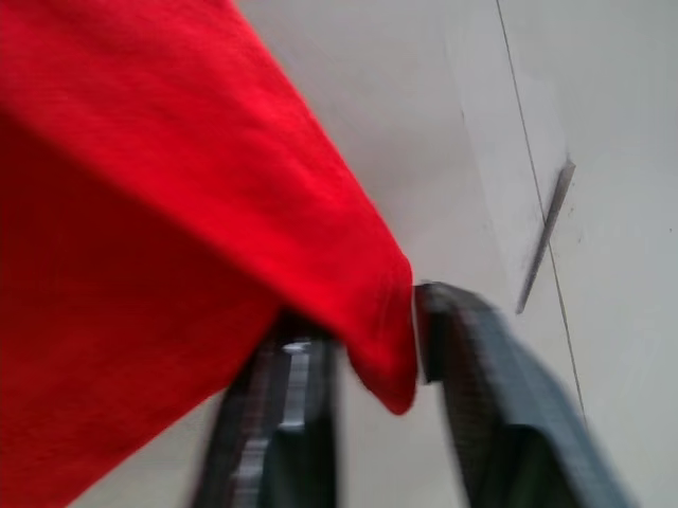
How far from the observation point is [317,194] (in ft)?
0.263

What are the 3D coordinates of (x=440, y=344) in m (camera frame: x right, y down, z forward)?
(0.019, 0.018, 0.079)

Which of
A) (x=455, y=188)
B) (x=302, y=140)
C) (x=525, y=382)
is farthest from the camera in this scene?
(x=455, y=188)

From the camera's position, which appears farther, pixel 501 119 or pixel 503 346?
pixel 501 119

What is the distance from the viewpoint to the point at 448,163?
0.117 metres

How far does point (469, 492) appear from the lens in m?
0.070

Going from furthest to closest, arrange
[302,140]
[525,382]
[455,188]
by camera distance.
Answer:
1. [455,188]
2. [302,140]
3. [525,382]

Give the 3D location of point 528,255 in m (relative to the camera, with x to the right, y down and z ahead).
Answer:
(0.061, 0.001, 0.134)

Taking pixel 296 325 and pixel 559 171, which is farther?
pixel 559 171

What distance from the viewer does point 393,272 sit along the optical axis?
93mm

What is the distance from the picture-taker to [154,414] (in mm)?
83

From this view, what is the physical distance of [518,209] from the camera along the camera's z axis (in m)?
0.130

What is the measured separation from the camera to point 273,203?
7.3 cm

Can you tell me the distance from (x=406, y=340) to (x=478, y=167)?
62 mm

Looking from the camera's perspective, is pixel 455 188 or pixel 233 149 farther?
pixel 455 188

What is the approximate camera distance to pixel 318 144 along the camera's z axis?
0.291ft

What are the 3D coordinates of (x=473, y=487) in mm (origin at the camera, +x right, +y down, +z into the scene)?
(22, 39, 68)

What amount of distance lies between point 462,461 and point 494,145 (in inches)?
3.48

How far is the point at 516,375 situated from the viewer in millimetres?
64

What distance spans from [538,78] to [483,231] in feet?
0.164

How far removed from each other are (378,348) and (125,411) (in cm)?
5.1

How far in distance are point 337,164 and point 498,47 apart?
0.067m

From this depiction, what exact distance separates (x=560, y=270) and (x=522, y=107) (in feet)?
0.185
